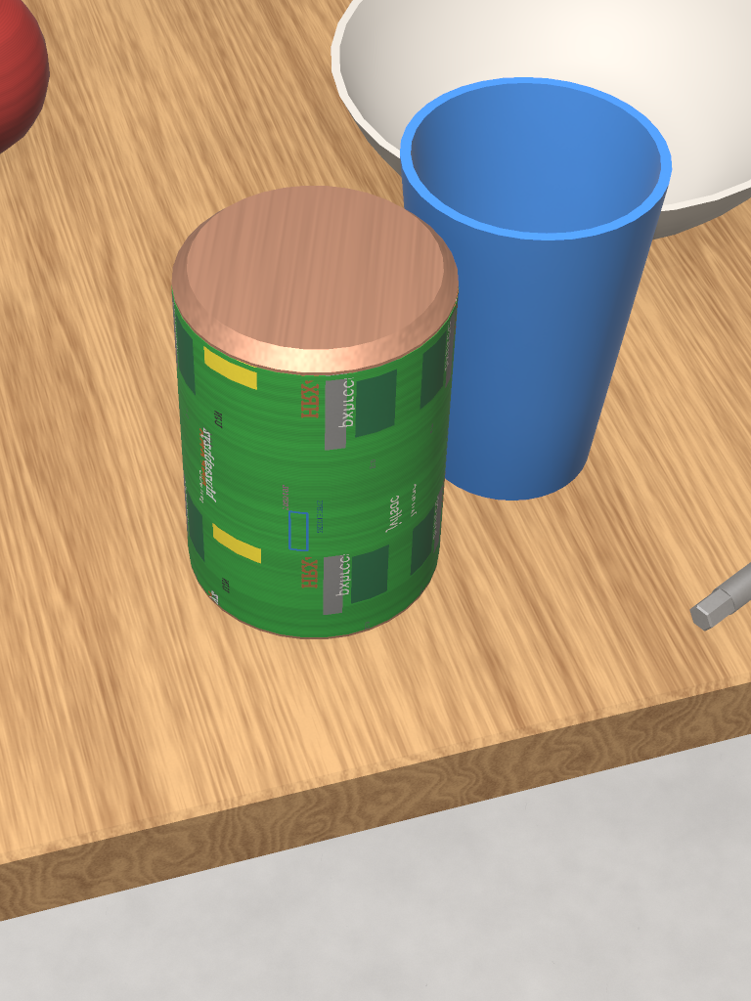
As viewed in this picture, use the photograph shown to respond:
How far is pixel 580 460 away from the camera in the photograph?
1.971ft

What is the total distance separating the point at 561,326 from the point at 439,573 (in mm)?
86

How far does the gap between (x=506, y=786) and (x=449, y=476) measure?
101 mm

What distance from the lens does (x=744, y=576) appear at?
0.560 m

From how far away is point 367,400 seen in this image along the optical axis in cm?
49.1

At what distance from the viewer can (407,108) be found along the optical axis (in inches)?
28.16

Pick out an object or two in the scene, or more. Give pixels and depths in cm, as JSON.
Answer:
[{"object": "cup", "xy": [534, 284], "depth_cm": 52.5}]

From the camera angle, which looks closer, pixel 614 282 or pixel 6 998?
pixel 614 282

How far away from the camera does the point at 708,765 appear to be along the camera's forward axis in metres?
1.488

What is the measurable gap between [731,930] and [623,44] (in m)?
0.817

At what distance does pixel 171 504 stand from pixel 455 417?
0.297ft

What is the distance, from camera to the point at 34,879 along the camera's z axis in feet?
1.693

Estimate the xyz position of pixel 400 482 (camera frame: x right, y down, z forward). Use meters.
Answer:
(0.007, -0.005, 0.520)

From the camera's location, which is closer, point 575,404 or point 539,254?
point 539,254

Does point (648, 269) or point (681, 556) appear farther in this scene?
point (648, 269)

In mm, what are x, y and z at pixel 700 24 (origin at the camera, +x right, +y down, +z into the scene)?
(122, -178, 734)

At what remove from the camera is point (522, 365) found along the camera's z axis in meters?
0.551

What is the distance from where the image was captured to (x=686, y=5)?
73.6 centimetres
